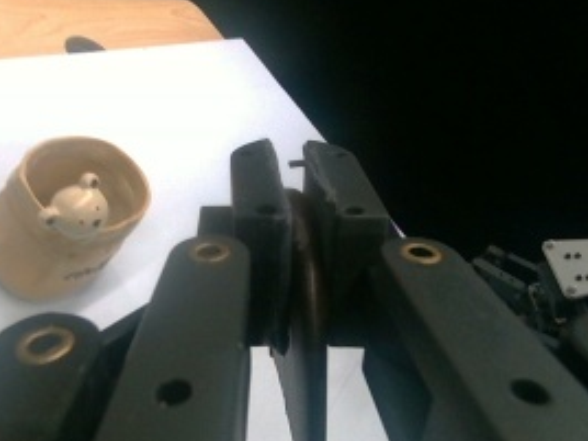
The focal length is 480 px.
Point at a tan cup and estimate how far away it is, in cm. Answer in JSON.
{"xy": [44, 264], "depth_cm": 26.6}
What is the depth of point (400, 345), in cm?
7.1
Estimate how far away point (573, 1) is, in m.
0.980
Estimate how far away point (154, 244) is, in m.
0.379
